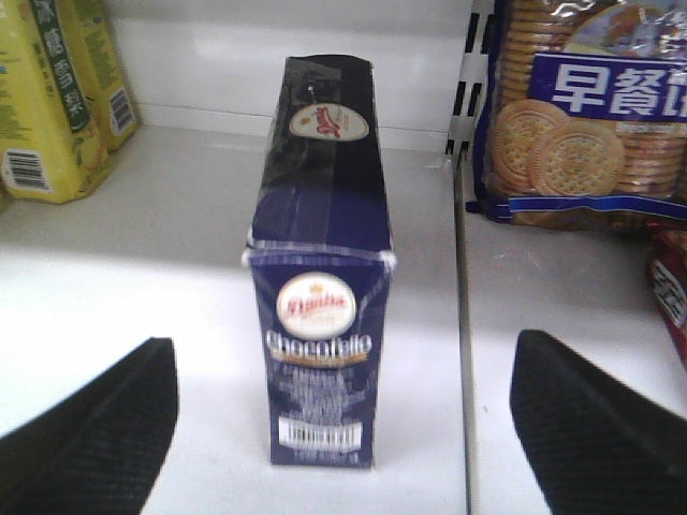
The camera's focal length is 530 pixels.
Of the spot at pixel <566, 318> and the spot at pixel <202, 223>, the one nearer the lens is the spot at pixel <566, 318>.
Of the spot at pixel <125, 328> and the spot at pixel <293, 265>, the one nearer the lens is the spot at pixel <293, 265>.
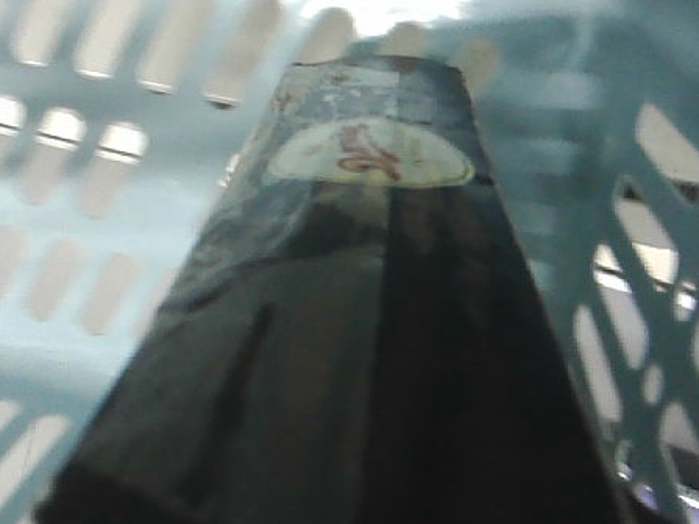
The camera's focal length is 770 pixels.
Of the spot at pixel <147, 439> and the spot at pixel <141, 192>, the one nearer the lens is the spot at pixel <147, 439>.
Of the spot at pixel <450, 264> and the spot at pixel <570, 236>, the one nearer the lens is the spot at pixel <450, 264>.
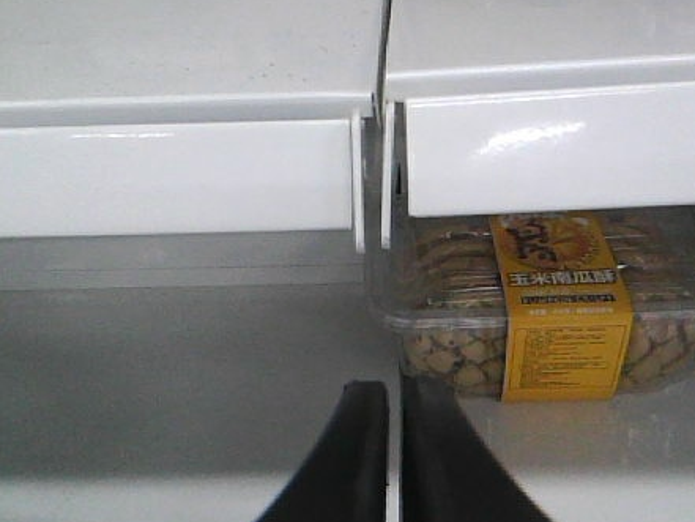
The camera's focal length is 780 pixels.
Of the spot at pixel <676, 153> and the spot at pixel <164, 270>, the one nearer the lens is the spot at pixel <676, 153>.
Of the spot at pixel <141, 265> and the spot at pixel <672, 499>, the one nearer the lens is the spot at pixel <672, 499>.
